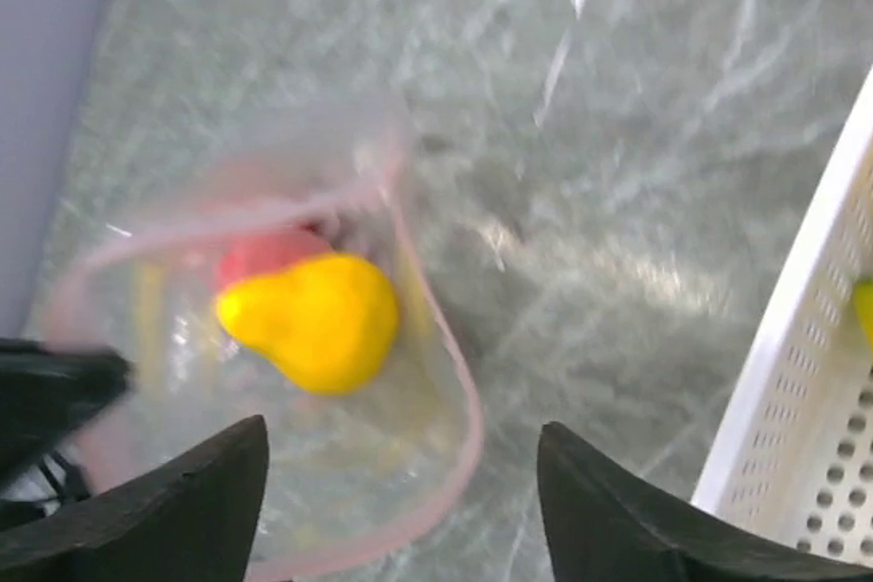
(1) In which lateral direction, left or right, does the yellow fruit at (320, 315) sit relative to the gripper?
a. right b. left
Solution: b
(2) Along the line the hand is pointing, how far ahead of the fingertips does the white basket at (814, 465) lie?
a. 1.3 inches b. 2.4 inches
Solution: b
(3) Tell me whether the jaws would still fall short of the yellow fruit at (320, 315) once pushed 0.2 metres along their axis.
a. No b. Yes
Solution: a
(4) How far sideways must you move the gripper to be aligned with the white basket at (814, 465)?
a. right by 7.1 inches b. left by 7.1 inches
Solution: a
